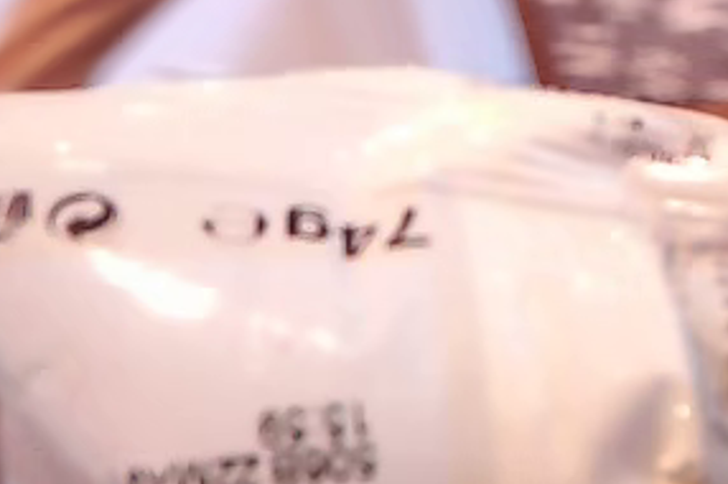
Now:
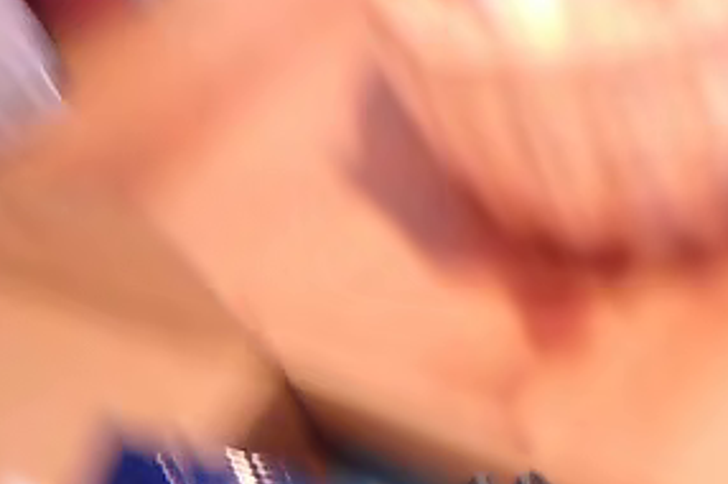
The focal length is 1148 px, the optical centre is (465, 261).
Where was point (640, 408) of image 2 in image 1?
out of view
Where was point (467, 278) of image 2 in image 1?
out of view
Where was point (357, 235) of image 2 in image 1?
out of view
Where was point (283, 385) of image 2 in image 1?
out of view
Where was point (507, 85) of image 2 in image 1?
out of view
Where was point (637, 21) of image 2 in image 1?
out of view
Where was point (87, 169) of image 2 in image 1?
out of view
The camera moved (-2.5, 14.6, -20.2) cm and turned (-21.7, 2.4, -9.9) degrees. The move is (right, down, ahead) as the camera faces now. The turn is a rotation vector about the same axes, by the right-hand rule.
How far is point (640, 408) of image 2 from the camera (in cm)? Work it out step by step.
In image 1: out of view, so can't triangulate
Estimated depth ~ 40.0 cm
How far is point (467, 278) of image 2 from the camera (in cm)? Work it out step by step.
In image 1: out of view, so can't triangulate
Estimated depth ~ 45.5 cm
